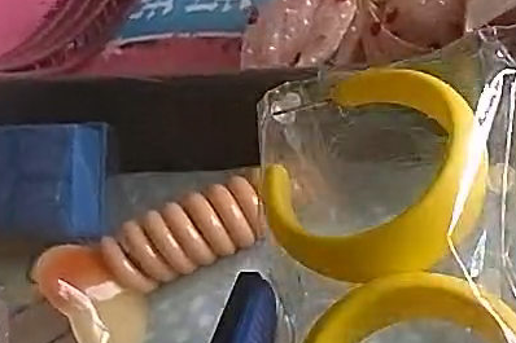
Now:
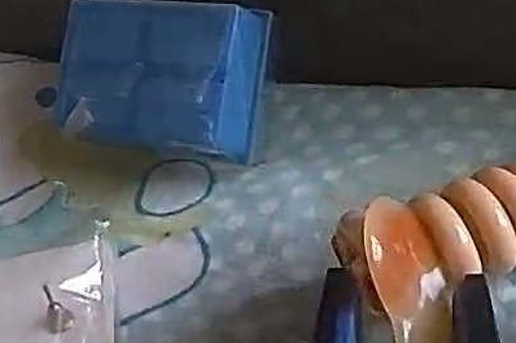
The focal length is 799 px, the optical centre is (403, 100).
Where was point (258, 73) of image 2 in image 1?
[100, 171]
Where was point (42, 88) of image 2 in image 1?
out of view
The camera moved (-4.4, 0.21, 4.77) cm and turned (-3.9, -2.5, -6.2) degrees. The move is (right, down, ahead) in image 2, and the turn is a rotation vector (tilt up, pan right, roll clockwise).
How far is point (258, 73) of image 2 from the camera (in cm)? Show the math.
Same point in image 1: (100, 171)
Lens distortion: too large to triangulate
Depth by eye: about 15.8 cm
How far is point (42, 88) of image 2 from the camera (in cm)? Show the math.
Same point in image 1: out of view, so can't triangulate
Depth by eye: about 18.3 cm
